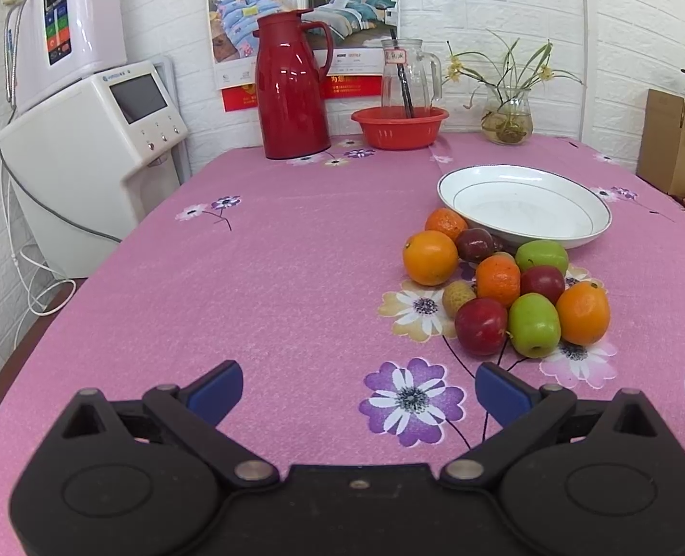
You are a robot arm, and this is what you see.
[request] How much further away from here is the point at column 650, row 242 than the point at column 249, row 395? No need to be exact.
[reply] 8 centimeters
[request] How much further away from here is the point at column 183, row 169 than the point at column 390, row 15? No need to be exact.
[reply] 24 centimeters
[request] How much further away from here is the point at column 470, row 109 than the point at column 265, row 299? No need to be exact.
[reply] 38 centimeters
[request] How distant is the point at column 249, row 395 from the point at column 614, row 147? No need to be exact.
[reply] 97 centimeters
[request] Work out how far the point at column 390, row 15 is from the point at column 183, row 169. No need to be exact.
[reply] 60 centimeters
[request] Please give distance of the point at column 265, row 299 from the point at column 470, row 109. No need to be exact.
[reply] 64 centimeters
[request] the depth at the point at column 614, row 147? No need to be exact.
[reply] 67 centimeters
